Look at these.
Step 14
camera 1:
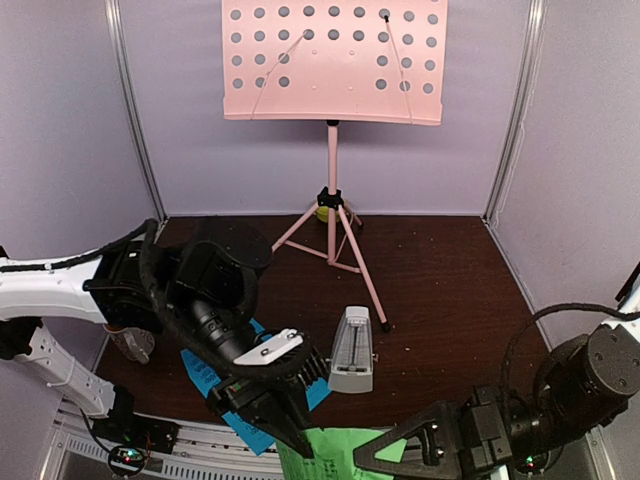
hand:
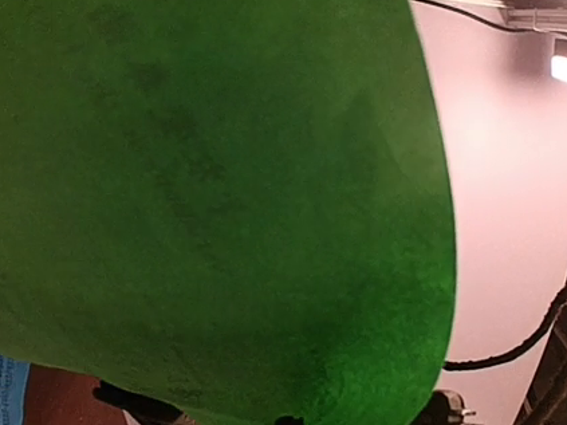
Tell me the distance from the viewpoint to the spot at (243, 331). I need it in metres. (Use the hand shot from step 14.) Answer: 0.099
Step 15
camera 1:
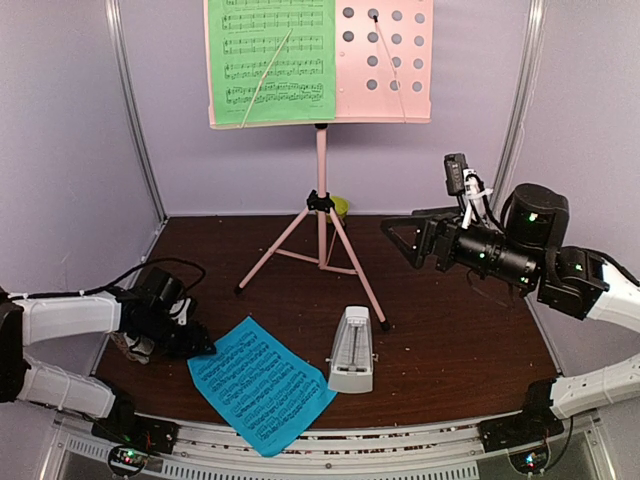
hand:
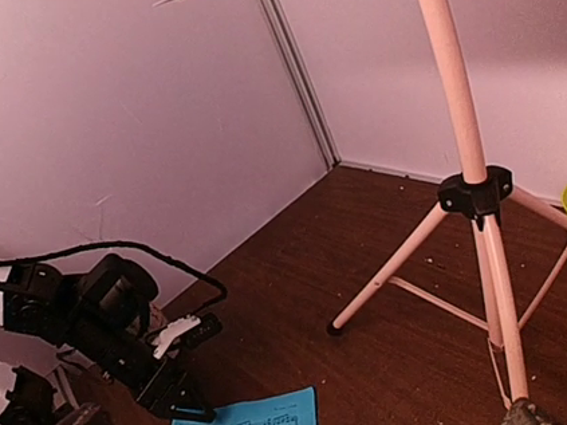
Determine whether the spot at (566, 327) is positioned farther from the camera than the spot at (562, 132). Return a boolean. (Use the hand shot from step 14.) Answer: true
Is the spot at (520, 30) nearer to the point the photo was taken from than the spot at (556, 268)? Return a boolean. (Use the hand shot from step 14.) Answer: true
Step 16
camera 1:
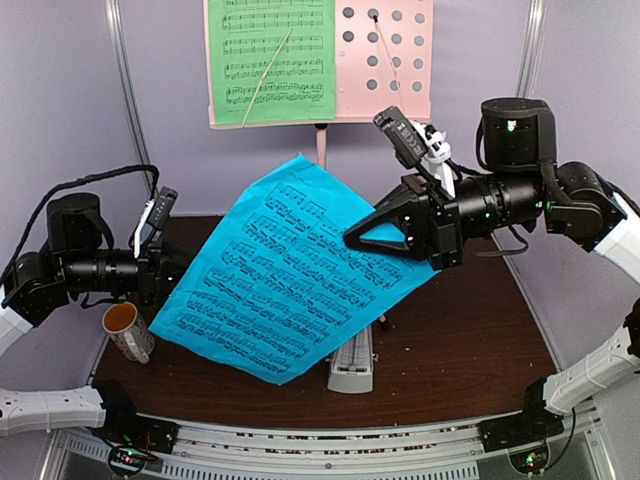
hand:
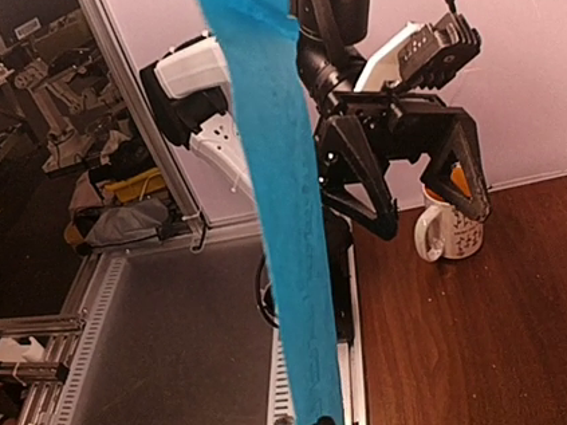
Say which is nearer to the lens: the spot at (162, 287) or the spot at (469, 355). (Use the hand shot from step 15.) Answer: spot at (469, 355)
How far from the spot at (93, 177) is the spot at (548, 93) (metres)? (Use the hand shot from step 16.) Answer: 0.996
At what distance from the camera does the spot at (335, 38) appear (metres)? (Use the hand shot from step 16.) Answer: 0.326
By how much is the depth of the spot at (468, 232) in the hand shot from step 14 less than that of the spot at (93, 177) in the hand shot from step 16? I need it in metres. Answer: 0.268
